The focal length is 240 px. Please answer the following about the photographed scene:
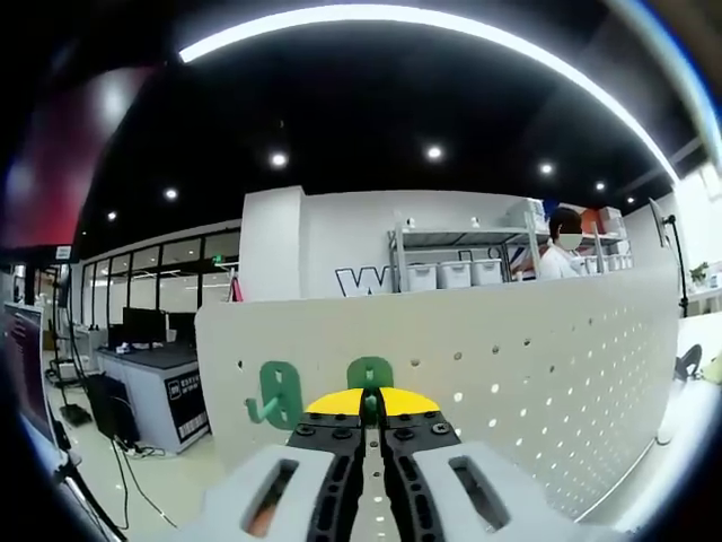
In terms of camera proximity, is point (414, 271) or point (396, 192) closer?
point (414, 271)

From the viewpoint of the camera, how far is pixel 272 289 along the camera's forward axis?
2.301m

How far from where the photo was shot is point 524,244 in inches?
103.70

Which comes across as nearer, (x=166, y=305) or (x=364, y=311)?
(x=364, y=311)

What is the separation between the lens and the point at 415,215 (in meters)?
2.755

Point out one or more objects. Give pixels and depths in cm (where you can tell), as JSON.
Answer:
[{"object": "green hook", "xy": [369, 374], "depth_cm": 12.2}, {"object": "person", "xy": [558, 254]}, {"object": "white perforated mounting plate", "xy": [542, 361], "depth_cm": 12.2}]

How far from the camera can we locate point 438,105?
6.154 ft

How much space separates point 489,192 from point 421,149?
1.314m

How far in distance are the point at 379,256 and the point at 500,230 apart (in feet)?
4.428

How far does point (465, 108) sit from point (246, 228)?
2.714 metres

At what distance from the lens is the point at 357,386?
0.121 meters

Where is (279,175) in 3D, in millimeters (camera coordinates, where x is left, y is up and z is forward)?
(1132, 1301, 2738)

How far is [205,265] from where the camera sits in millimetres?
3062

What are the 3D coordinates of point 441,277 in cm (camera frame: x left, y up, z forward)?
(-68.3, -0.7, 210.7)

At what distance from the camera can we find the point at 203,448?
3.685 feet

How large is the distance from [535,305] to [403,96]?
7.949 ft

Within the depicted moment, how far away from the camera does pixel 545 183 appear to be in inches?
109.94

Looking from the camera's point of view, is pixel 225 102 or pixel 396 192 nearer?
pixel 225 102
